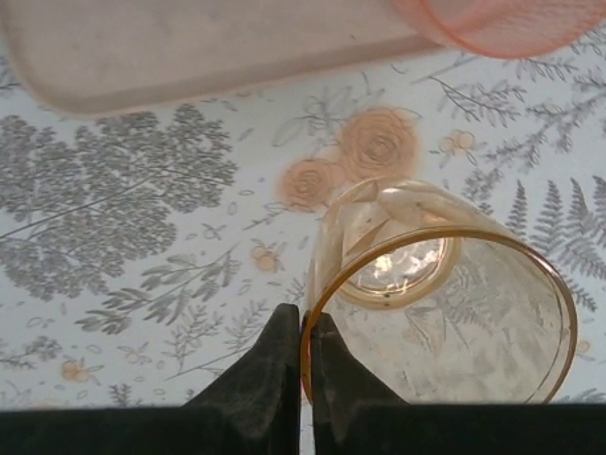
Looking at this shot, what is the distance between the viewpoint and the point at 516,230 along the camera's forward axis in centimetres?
30.2

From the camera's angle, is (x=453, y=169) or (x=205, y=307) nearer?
(x=453, y=169)

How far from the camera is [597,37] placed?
0.269 meters

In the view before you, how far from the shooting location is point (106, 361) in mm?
322

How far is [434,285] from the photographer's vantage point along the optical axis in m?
0.196

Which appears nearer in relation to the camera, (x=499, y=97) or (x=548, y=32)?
(x=548, y=32)

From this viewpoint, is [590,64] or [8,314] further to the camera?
[8,314]

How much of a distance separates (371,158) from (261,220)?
0.070 metres

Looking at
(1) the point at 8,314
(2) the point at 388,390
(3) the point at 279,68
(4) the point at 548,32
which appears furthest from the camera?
(1) the point at 8,314

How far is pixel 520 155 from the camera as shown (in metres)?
0.288

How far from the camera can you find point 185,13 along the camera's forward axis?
257 millimetres

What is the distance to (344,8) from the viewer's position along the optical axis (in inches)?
10.18

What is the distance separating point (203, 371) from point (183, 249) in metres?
0.083

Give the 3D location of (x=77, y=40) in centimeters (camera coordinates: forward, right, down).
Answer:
(25.9, -11.2, -9.3)

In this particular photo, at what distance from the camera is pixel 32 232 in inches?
11.54

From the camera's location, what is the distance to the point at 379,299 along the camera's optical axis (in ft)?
0.651

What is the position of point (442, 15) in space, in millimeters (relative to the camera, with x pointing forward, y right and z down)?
(260, 69, -105)

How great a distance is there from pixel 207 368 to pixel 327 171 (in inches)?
5.78

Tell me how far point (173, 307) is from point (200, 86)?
0.427 feet

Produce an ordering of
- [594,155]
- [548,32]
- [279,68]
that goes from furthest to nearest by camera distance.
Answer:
[594,155], [279,68], [548,32]

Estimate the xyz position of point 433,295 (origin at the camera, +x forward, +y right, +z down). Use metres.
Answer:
(0.197, 0.050, 0.026)

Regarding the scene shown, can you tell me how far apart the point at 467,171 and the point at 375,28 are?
0.092 metres

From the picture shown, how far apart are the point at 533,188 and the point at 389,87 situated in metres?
0.101
